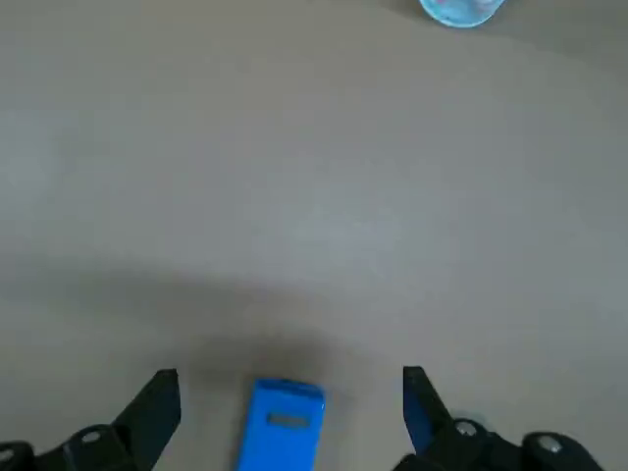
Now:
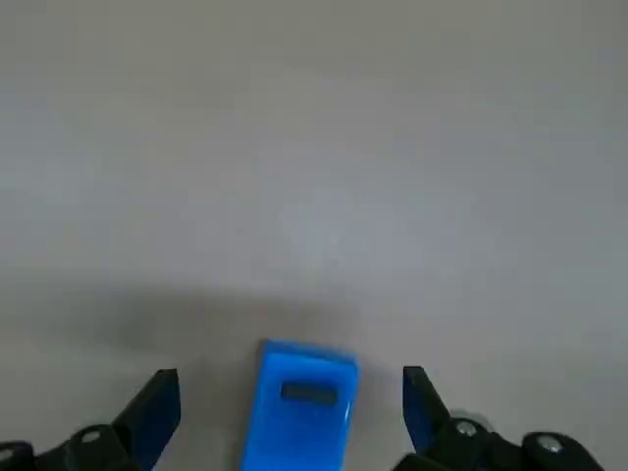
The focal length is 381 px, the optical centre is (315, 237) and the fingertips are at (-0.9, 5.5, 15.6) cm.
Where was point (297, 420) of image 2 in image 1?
[278, 439]
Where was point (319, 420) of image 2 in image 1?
[295, 440]
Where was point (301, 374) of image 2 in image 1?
[282, 406]
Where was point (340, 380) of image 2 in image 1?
[311, 410]
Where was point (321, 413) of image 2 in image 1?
[296, 435]
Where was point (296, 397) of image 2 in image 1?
[279, 423]
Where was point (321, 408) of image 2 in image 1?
[296, 431]
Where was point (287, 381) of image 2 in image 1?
[272, 411]
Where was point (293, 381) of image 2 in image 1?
[276, 411]
